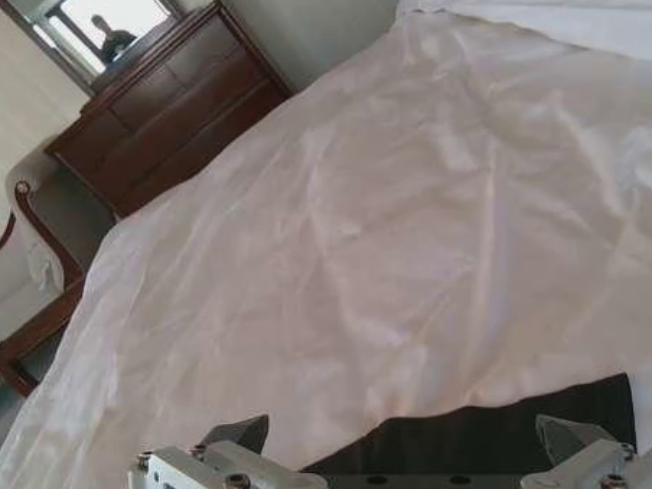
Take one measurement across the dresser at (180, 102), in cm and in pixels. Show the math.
Actual size ≈ 109.8 cm
Opposite edges: (86, 182), (252, 43)
Apparent size = √((252 - 86)² + (182 - 43)²) = 217 px
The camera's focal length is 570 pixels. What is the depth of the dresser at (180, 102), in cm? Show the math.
Depth = focal length · actual size / apparent size = 570 · 109.8 / 217 = 288.4 cm
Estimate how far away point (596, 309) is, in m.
0.408
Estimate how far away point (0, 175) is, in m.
3.178
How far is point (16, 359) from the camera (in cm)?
170.5
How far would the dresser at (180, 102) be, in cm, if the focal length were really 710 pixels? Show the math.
Depth = focal length · actual size / apparent size = 710 · 109.8 / 217 = 359.3 cm
